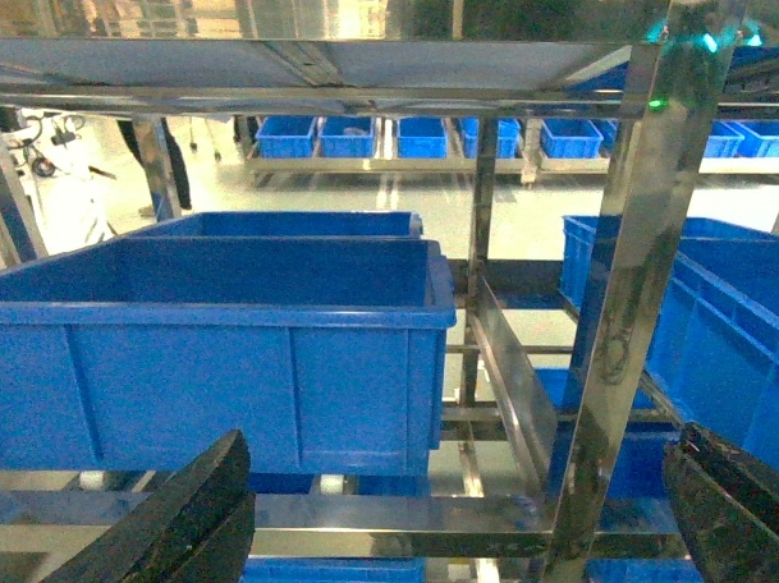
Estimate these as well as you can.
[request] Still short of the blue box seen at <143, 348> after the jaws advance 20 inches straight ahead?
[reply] nope
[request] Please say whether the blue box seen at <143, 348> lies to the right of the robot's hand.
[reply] nope
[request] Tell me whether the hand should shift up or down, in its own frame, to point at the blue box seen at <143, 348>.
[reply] down
